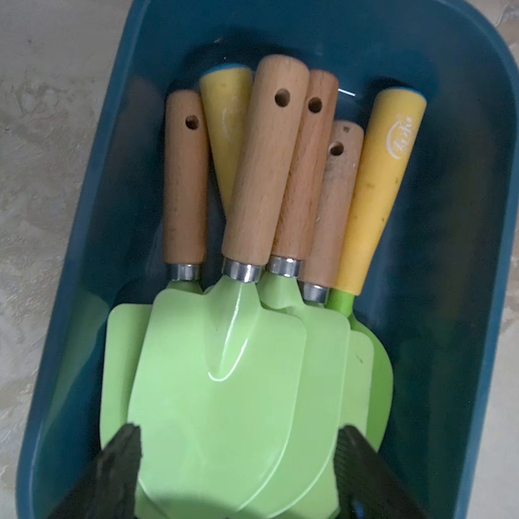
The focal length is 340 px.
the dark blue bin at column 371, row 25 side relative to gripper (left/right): Right
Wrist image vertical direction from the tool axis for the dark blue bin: Up
